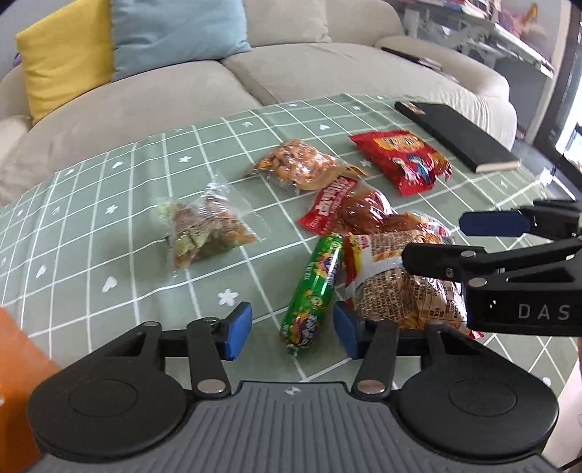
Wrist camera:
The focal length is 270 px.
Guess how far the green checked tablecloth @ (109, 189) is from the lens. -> Its depth is about 10.2 inches.
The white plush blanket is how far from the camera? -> I can't see the white plush blanket here.
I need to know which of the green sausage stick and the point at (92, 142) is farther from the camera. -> The point at (92, 142).
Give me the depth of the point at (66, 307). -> Depth: 6.4 inches.
